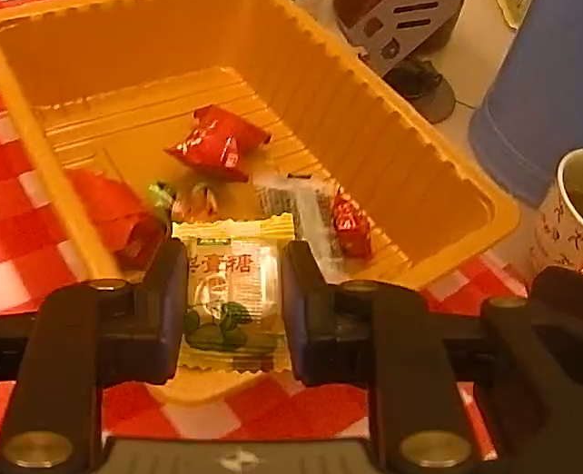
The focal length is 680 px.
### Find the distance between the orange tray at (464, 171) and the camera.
about 0.371 m

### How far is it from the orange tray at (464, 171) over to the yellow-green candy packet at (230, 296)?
about 0.261 m

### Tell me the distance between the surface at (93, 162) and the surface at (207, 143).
about 0.073 m

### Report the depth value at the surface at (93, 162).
about 0.402 m

